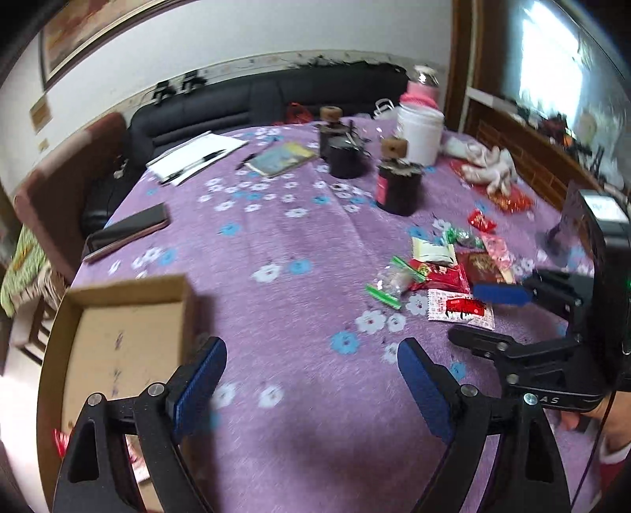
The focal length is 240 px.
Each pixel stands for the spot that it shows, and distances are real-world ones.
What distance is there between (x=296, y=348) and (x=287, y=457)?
0.299 ft

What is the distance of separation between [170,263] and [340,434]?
255 millimetres

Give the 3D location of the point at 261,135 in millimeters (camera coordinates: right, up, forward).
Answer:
(-115, 314, 486)

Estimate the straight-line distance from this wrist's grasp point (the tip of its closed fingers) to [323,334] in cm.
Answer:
7.4

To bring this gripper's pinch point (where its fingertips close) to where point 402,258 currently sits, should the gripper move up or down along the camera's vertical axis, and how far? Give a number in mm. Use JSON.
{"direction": "up", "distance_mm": 49}

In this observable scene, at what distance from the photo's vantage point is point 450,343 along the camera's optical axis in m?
0.187

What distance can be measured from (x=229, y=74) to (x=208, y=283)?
60.57 inches

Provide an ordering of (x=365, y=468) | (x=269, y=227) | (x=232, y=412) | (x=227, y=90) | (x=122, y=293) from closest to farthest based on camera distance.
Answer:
1. (x=365, y=468)
2. (x=232, y=412)
3. (x=122, y=293)
4. (x=269, y=227)
5. (x=227, y=90)

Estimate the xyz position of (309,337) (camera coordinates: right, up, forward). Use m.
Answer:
(-0.002, -0.055, 0.200)

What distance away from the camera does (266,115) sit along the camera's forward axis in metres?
1.096

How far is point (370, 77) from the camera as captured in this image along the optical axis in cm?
105.4

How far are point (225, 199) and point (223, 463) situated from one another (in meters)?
0.330

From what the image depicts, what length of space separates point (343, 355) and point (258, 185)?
28.5 centimetres

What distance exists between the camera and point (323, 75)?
3.416 ft

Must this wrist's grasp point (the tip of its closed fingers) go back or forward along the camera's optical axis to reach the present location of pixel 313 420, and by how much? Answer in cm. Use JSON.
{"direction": "forward", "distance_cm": 2.5}

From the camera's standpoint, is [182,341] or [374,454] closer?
[374,454]

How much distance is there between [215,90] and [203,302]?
138.7cm

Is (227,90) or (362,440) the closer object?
(362,440)

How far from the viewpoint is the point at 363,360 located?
0.185m

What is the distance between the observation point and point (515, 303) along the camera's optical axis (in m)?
0.153

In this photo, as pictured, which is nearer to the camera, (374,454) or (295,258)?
(374,454)

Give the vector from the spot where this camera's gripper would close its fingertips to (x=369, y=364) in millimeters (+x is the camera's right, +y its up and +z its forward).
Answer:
(47, -40, 52)

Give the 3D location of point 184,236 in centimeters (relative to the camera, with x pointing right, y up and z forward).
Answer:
(-16.7, 4.6, 28.6)

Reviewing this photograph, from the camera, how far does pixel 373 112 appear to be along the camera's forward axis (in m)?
1.172

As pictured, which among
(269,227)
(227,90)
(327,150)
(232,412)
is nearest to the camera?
(232,412)

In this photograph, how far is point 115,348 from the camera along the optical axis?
18.2 centimetres

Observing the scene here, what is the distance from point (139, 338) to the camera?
0.632ft
